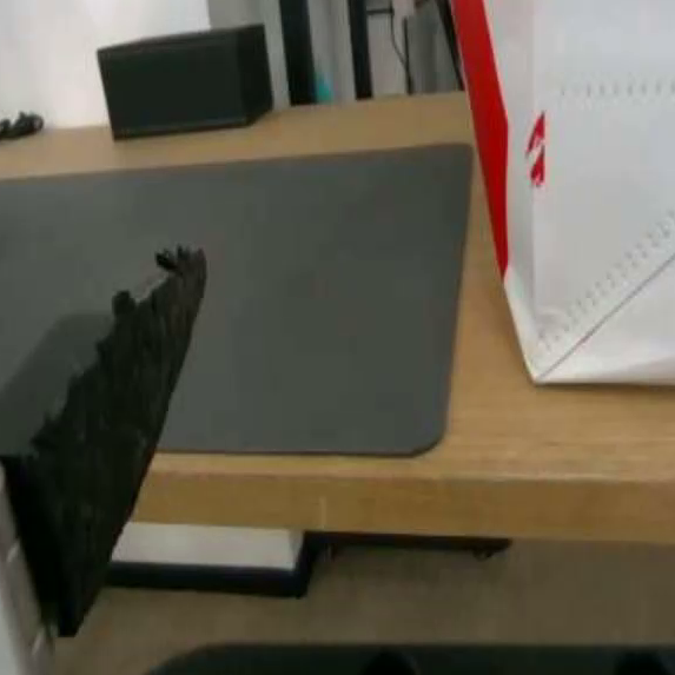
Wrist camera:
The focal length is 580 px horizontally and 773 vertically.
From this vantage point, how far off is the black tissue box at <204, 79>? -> 77.8 cm.
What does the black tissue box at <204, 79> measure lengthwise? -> 22.7 cm.
